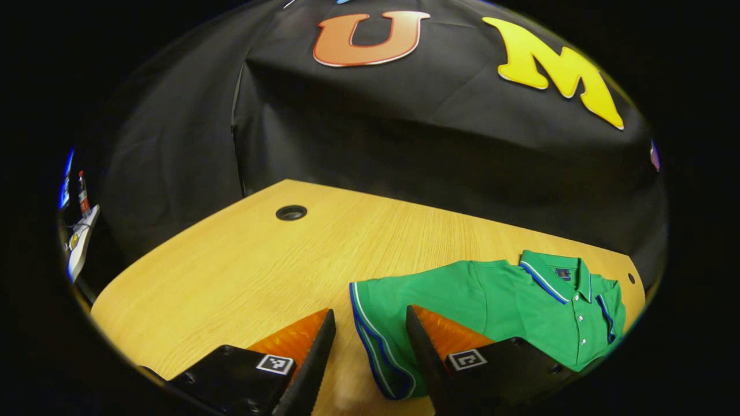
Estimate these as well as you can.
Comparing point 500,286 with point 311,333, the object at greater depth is point 500,286.
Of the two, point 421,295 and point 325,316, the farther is point 421,295.
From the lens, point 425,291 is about 6 in away.
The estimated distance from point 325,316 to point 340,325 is 1 in.
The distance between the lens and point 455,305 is 5 in.
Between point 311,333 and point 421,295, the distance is 4 in.
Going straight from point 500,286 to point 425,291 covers 4 in.
